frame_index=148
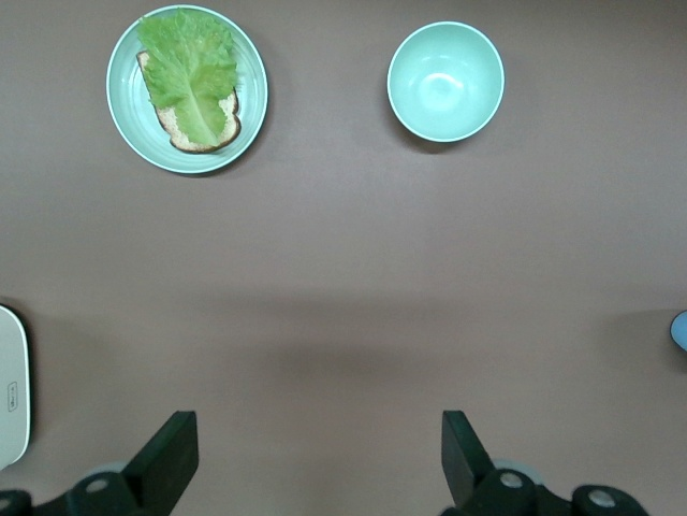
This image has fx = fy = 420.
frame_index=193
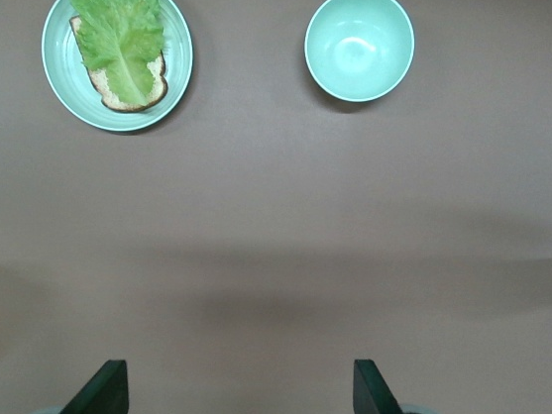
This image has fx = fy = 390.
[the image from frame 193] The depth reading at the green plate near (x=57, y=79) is 20.3 inches.
